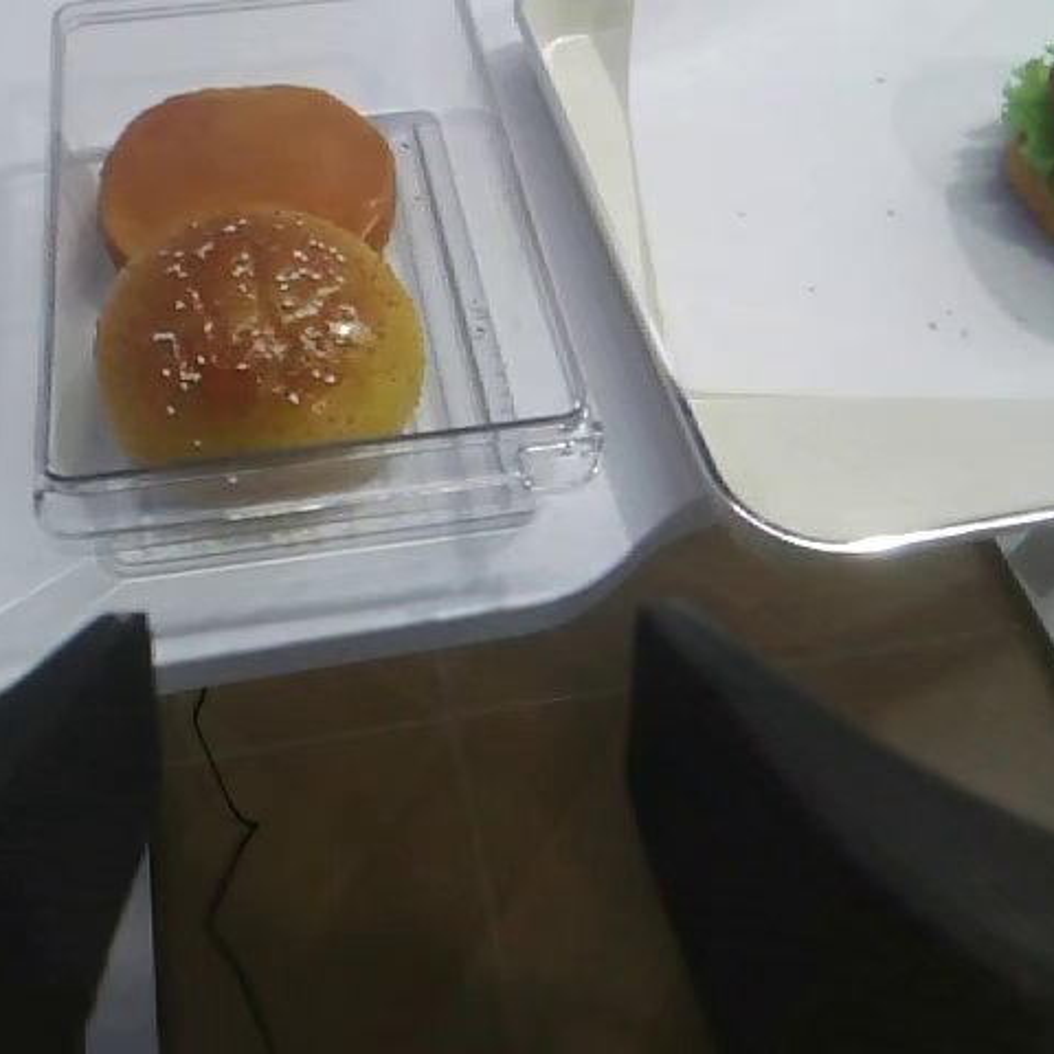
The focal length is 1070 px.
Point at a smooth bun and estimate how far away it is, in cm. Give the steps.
Location: (247, 165)
Opposite edges: (102, 179), (393, 162)
Apparent span = √((393 - 102)² + (179 - 162)²) = 291 px
Physical span ≈ 9.4 cm
Depth = focal length × physical span / apparent span = 1070 × 9.4 / 291 = 34.6 cm
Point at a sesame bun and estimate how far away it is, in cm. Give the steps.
Location: (255, 332)
Opposite edges: (97, 353), (415, 311)
Apparent span = √((415 - 97)² + (353 - 311)²) = 321 px
Physical span ≈ 8.6 cm
Depth = focal length × physical span / apparent span = 1070 × 8.6 / 321 = 28.7 cm
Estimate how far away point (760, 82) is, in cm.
39.8
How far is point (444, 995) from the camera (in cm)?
104.3
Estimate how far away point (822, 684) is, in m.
1.223
